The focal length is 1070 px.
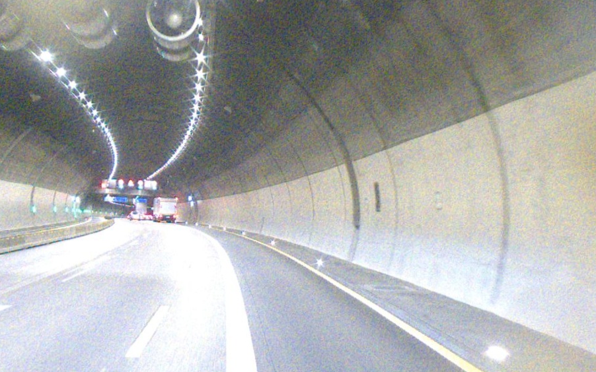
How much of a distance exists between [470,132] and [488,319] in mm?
4497

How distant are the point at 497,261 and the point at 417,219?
7106 mm

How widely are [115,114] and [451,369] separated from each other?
66479 millimetres

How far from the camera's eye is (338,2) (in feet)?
70.2

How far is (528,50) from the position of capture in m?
13.7

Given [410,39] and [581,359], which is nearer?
[581,359]

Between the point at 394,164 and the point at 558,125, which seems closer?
the point at 558,125

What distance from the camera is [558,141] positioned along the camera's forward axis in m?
13.8

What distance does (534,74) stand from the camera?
550 inches

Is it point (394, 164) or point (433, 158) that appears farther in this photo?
point (394, 164)

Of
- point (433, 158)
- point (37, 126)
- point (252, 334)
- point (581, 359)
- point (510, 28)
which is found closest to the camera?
point (581, 359)

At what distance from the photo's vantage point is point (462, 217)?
775 inches

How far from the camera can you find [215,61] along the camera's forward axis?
4286cm

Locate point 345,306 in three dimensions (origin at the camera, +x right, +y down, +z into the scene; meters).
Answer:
(0.76, 1.83, 16.97)

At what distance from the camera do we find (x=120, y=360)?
422 inches

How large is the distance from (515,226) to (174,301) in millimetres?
5702

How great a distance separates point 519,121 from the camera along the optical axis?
1527 cm

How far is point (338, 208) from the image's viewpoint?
38.5 meters

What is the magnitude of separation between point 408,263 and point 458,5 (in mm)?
9807

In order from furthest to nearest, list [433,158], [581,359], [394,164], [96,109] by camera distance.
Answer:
[96,109] > [394,164] > [433,158] > [581,359]

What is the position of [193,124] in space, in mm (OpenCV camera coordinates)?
(-7529, -4201, 76411)

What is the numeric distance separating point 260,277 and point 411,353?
12947 mm

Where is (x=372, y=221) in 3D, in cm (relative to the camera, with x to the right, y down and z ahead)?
(212, 97, 3060)
